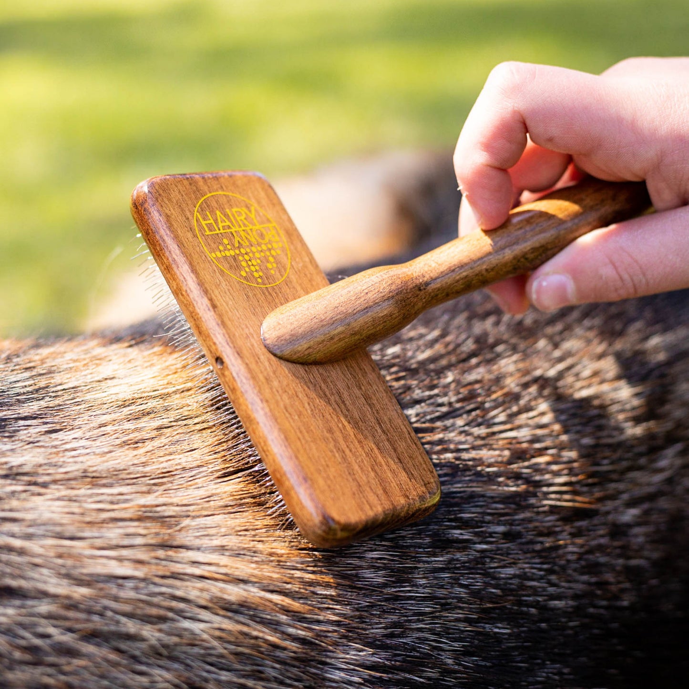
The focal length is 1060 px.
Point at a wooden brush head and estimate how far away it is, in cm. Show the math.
Pixel: (275, 395)
Endpoints: (173, 175), (388, 528)
Size in pixels = sqrt((388 - 173)^2 + (528 - 175)^2) = 413 px
Real size ≈ 11.6 cm
Distance = focal length * real size / size in pixels = 1060 * 11.6 / 413 = 29.8 cm
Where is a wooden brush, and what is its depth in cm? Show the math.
Pixel: (443, 274)
Endpoints: (269, 348), (644, 186)
Size in pixels = sqrt((644 - 269)^2 + (348 - 186)^2) = 408 px
Real size ≈ 12.2 cm
Distance = focal length * real size / size in pixels = 1060 * 12.2 / 408 = 31.7 cm
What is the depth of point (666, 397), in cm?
37.9
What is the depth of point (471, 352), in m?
0.375
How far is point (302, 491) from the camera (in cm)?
27.9
